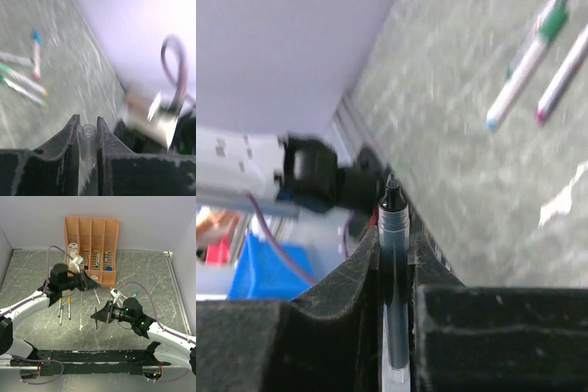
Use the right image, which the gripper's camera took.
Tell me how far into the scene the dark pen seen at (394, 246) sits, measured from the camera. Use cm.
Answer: 11.2 centimetres
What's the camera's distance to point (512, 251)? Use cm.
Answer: 30.6 centimetres
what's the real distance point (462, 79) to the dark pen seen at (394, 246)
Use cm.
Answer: 34.8 centimetres
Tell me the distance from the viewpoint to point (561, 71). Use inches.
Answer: 11.4 inches
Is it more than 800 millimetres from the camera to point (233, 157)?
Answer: no
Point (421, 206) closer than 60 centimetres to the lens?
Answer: yes
